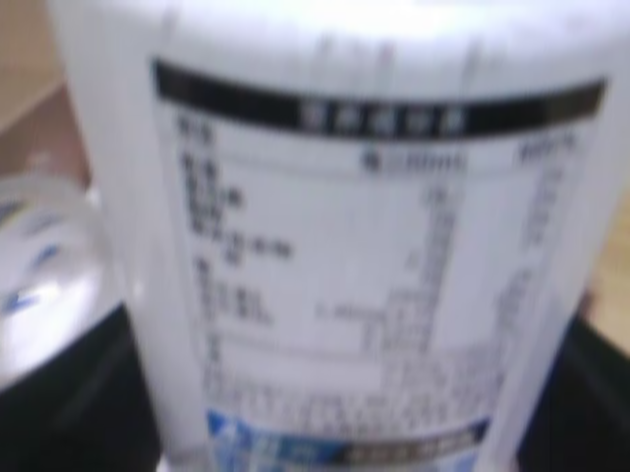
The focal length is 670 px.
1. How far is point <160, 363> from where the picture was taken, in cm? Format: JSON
{"result_cm": 8.2}
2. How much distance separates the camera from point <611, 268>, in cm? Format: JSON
{"result_cm": 34.9}
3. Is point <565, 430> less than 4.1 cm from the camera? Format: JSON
{"result": false}
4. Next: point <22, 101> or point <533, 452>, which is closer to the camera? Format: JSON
{"result": "point <533, 452>"}
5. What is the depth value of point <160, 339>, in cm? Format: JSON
{"result_cm": 7.8}
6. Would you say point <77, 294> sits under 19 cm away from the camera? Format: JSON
{"result": false}
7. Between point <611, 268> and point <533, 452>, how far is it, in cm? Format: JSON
{"result_cm": 27.0}
